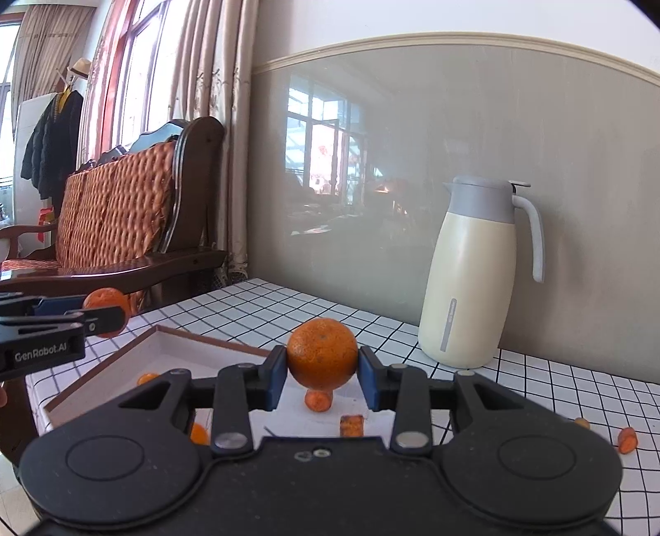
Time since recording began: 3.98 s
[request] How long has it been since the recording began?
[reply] It has been 3.98 s since the recording began.
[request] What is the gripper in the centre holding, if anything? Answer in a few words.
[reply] A round orange fruit
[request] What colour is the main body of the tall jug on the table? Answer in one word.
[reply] Cream
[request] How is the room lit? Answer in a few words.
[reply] Bright daylight from windows
[request] Give me the range from the camera to pixel (207, 221). [millimeters]
[reply] 734 mm
